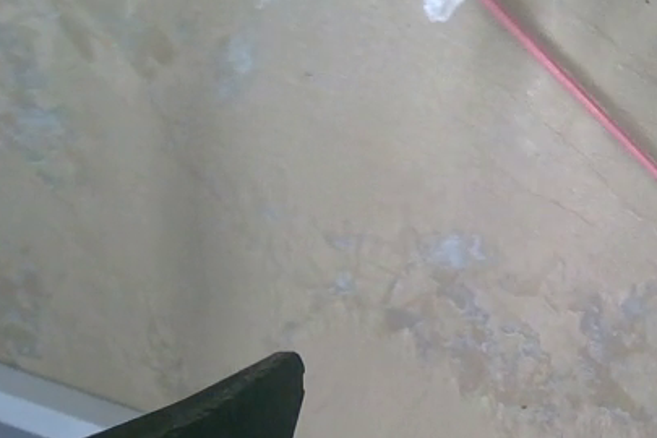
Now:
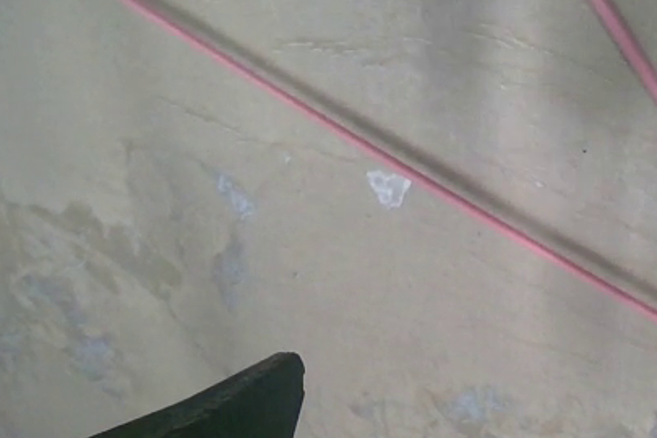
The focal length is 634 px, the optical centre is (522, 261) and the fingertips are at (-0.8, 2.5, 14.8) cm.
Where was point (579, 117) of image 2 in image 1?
out of view
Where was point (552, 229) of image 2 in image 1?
[591, 76]
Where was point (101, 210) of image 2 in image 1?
out of view
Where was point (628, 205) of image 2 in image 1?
out of view
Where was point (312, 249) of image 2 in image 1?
[335, 50]
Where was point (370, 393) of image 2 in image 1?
[351, 223]
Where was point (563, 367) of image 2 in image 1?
[558, 224]
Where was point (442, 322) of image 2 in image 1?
[450, 156]
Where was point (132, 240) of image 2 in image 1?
[127, 0]
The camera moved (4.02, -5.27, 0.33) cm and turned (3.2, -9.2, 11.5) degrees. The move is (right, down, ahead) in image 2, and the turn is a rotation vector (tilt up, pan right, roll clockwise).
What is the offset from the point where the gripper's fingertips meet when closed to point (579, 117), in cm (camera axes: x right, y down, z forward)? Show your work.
Match in image 1: out of view, so can't triangulate
Estimated depth ≈ 21.0 cm
Right of the camera = (x - centre x) × depth / focal length = (579 - 522) × 21.0 / 634 = 1.9 cm
Down from the camera = (y - centre y) × depth / focal length = (117 - 261) × 21.0 / 634 = -4.8 cm
Offset = (right, down, depth) - fingertips = (1.9, -4.8, 21.0) - (-0.8, 2.5, 14.8) = (2.7, -7.3, 6.2) cm
Between the fingers? no
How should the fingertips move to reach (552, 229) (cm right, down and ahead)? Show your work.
Match in image 1: (591, 76)
Lens distortion: small
Corrected for the turn = (591, 76) rotated by (-3.2, 9.2, -11.5) degrees = (658, 89)
Shift in y = 89 - 229 = -140 px
Pixels from centre = 89 - 261 = -172 px
Depth = (focal length × move down - pixels from centre × move ahead) / shift = (634 × (-5.27) - (-172) × 0.33) / (-140) = (-3341.18 - (-56.76)) / (-140) = -3284.42 / (-140) = 23.5 cm
Right of the camera = (x - centre x) × depth / focal length = (552 - 522) × 23.5 / 634 = 1.1 cm
Down from the camera = (y - centre y) × depth / focal length = (229 - 261) × 23.5 / 634 = -1.2 cm
Offset = (right, down, depth) - fingertips = (1.1, -1.2, 23.5) - (-0.8, 2.5, 14.8) = (1.9, -3.7, 8.7) cm
Between the fingers? no
